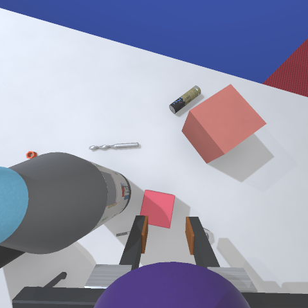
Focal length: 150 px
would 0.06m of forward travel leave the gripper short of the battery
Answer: yes
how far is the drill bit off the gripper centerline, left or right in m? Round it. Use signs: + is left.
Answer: 0.07
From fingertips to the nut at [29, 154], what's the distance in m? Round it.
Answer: 0.20
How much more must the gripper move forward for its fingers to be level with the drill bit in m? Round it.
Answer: 0.08
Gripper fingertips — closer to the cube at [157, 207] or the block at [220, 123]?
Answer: cube
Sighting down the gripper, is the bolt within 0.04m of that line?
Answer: no
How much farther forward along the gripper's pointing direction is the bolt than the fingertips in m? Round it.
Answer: 0.05
